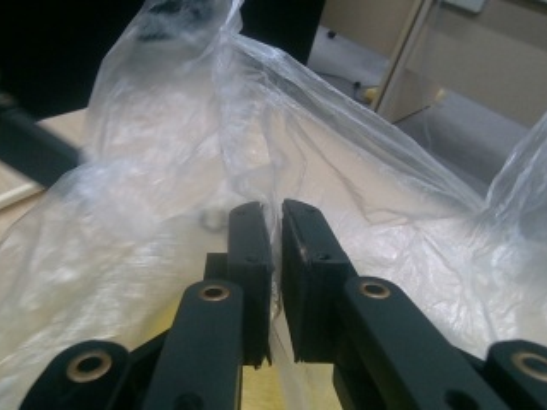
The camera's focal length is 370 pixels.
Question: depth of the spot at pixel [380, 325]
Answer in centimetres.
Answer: 6.2 centimetres

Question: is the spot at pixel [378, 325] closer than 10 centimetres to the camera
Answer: yep

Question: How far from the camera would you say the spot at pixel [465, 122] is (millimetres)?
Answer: 2025 millimetres

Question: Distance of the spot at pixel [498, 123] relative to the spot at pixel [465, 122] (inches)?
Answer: 7.5 inches

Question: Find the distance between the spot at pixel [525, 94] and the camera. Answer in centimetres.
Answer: 136.2 centimetres

